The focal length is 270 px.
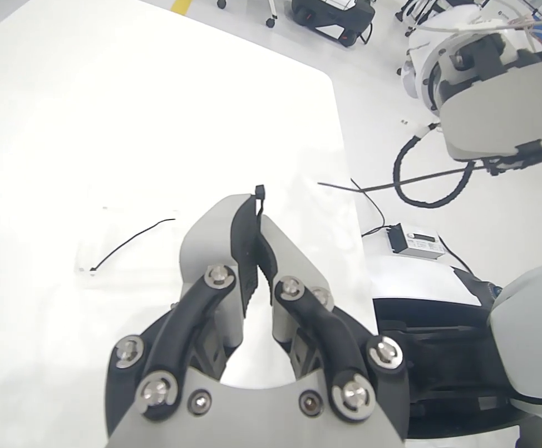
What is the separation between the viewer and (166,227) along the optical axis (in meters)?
0.292

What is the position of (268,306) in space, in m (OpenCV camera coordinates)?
(-0.003, 0.091, 0.295)

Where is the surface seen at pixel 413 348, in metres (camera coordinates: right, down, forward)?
(0.374, 0.327, 0.716)

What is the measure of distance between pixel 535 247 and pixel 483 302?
1740 millimetres

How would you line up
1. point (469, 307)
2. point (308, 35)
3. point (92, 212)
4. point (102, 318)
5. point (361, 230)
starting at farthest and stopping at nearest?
point (308, 35), point (361, 230), point (469, 307), point (92, 212), point (102, 318)

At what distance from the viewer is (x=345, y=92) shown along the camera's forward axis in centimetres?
193.9

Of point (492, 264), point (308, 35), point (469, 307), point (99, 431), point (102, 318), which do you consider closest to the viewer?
point (99, 431)

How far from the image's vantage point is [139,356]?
0.238ft

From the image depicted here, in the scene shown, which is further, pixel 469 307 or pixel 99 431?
pixel 469 307

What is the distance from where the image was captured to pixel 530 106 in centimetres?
11.4

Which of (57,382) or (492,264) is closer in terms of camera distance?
(57,382)

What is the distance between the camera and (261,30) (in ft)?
6.322

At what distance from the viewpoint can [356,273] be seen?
363 mm

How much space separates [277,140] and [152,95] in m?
0.205

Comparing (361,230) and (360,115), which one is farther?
(360,115)

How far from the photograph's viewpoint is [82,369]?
206 millimetres

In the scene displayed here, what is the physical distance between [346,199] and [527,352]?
1.193ft

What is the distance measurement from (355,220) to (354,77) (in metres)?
2.124

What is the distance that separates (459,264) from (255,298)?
160.8cm

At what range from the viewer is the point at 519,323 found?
42.7cm

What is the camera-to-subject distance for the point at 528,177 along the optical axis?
7.937 ft

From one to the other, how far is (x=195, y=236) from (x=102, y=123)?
31.8 centimetres

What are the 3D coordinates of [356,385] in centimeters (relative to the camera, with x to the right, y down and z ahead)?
(2.0, 3.8, 6.3)
